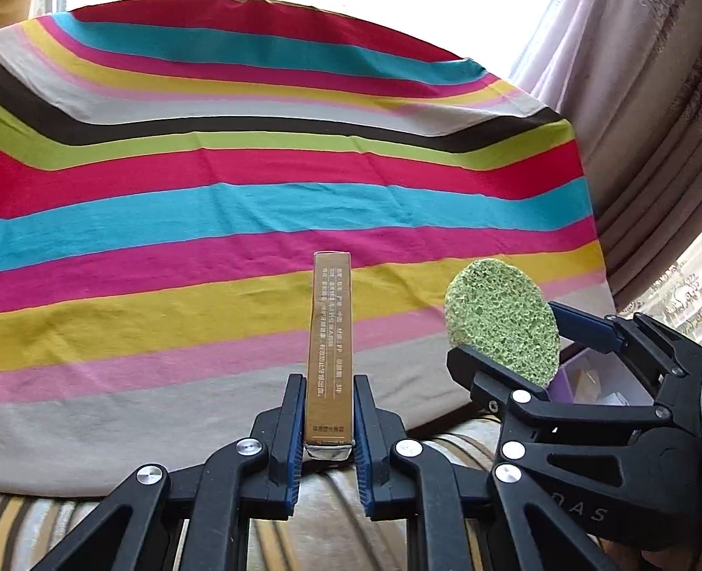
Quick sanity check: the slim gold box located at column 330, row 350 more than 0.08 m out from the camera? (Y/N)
Y
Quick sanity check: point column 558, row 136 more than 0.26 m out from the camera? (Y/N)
Y
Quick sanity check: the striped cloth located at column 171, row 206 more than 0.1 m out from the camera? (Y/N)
Y
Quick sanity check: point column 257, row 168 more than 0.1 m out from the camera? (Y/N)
Y
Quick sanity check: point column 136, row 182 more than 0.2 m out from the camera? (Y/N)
Y
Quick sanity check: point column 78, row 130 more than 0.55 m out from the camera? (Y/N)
N
